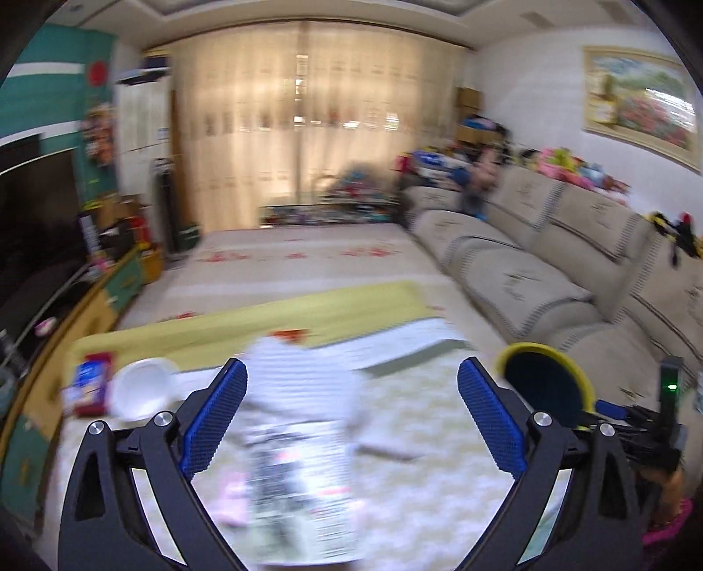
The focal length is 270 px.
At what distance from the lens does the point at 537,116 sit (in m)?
1.45

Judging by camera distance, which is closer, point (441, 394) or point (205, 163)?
point (441, 394)

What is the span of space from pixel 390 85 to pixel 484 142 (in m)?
1.07

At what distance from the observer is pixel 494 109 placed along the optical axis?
1.92m

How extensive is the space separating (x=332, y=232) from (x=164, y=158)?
5.227 ft

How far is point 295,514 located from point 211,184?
278.4 centimetres

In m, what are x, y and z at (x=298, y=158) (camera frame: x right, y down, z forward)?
(-0.509, -1.303, 2.442)

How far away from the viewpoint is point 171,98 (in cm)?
157.4

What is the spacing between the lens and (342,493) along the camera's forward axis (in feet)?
0.50

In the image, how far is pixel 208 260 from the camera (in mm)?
1746

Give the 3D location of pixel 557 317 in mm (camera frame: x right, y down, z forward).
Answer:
(846, 113, 853)

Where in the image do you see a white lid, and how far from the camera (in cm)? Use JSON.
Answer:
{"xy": [143, 387], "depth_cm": 24.2}

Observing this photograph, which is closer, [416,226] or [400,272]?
[400,272]

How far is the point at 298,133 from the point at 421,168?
1223 millimetres

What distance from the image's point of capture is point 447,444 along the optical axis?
0.25 meters

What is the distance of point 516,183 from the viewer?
5.327 ft

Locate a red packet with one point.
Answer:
(90, 389)

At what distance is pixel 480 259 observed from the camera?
1.30 meters

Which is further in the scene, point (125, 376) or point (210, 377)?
point (210, 377)
